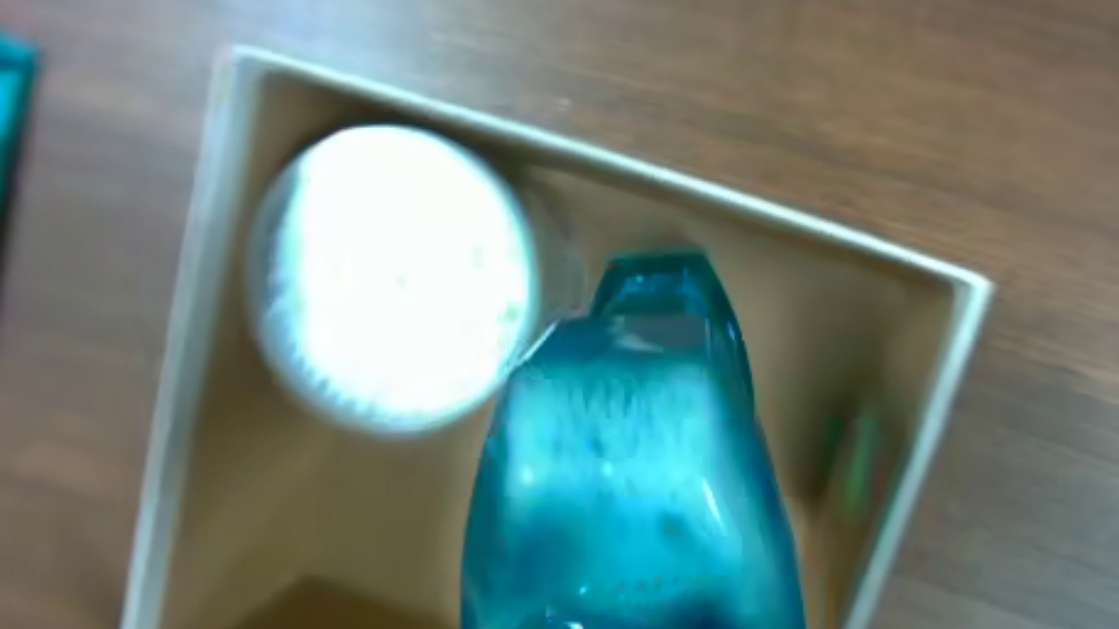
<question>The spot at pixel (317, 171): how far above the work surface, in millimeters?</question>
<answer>It's 85 mm up.</answer>
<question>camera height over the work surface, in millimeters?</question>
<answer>The camera is at 288 mm.</answer>
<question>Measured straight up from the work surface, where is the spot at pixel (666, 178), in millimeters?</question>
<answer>It's 0 mm up.</answer>
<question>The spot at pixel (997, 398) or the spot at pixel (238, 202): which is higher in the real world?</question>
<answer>The spot at pixel (238, 202) is higher.</answer>
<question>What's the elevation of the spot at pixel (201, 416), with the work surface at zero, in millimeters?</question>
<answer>Its height is 96 mm.</answer>
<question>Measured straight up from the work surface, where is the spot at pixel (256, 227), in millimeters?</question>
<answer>Its height is 89 mm.</answer>
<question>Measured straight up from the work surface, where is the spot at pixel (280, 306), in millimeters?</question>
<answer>It's 84 mm up.</answer>
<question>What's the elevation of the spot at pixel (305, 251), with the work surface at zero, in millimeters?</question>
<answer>Its height is 83 mm.</answer>
